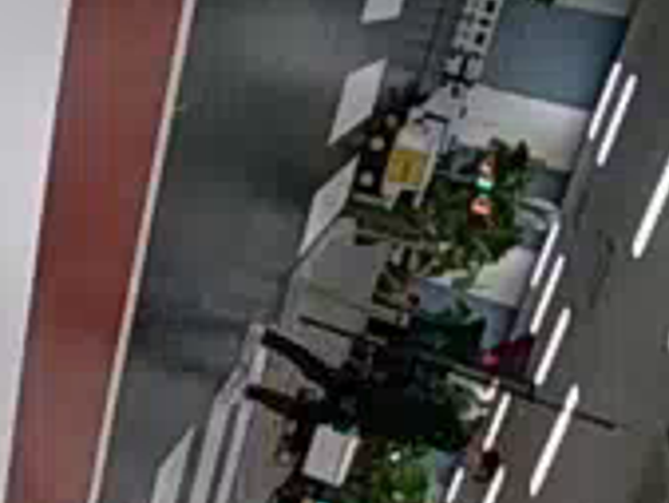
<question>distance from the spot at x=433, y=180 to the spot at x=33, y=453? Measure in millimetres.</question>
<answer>approximately 6905 mm</answer>
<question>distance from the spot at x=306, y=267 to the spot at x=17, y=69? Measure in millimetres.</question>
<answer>approximately 6409 mm</answer>
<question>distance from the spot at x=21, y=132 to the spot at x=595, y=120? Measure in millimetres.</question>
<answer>approximately 11329 mm</answer>
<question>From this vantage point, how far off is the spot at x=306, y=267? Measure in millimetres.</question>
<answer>approximately 6848 mm</answer>
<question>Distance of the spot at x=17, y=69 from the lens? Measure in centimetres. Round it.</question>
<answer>approximately 44 cm</answer>
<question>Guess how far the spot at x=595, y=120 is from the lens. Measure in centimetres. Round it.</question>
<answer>approximately 1124 cm</answer>
